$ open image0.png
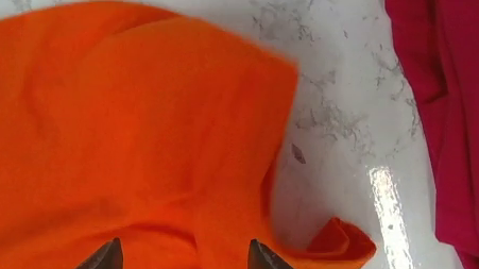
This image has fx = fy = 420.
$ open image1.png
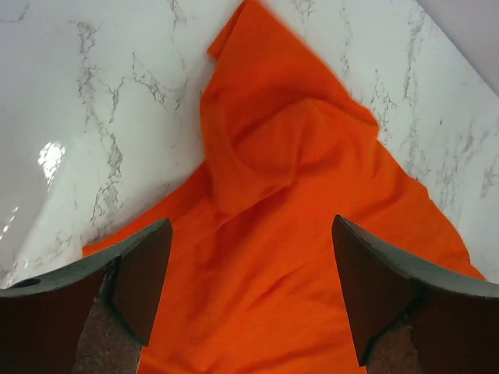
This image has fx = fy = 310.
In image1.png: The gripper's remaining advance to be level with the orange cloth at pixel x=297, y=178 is 119 millimetres.
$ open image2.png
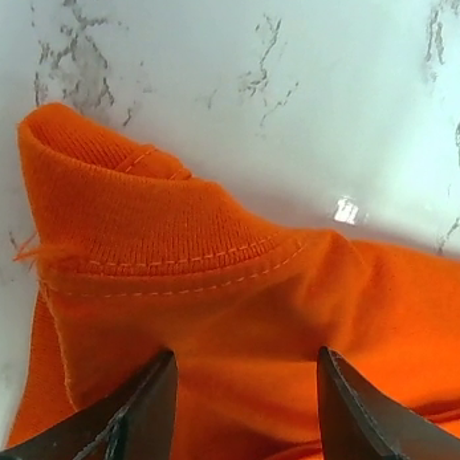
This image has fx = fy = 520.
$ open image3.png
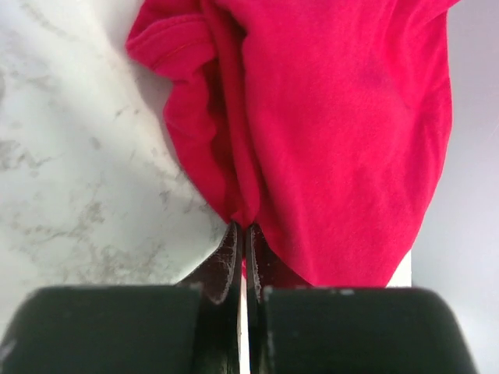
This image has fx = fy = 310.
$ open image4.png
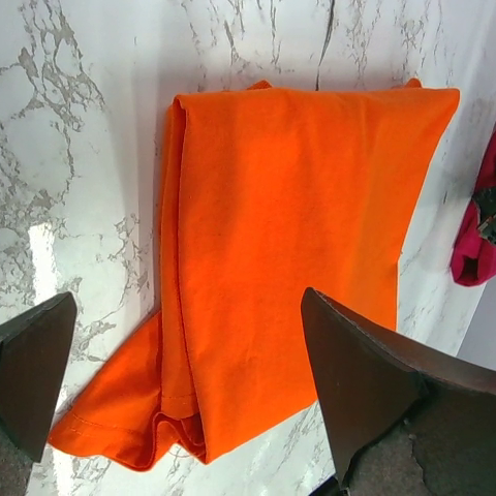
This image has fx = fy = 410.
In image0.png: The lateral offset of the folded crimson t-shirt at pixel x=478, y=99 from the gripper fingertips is 143 millimetres right.
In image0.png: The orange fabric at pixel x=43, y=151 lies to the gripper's left.
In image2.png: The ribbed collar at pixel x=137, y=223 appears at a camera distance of 115 millimetres.
